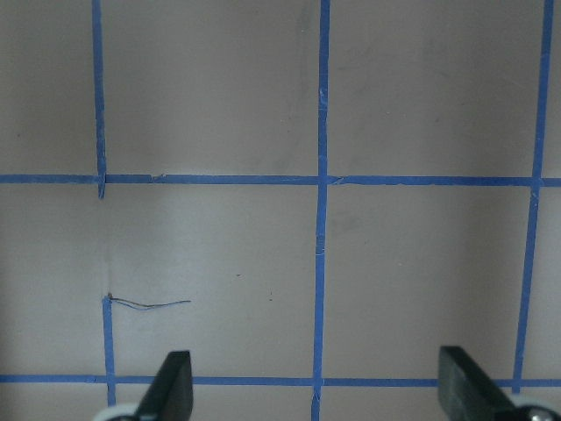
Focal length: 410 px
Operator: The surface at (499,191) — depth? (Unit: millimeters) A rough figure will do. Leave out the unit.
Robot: 454
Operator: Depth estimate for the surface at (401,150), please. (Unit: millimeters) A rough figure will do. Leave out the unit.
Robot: 449
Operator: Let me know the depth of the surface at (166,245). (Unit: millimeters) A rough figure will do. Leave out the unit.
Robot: 465
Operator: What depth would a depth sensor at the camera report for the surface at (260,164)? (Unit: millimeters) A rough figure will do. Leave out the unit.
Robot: 452
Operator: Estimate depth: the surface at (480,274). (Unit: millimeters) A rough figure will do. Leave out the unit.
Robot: 467
